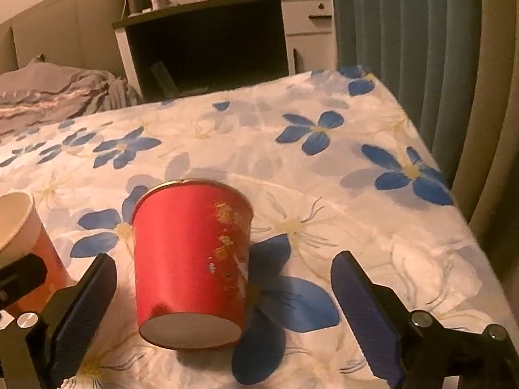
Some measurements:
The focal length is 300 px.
So how far away from us is the red paper cup at (192, 229) in this picture?

approx. 0.155 meters

Do you know how wide the red paper cup at (192, 229) is?

approx. 0.060 meters

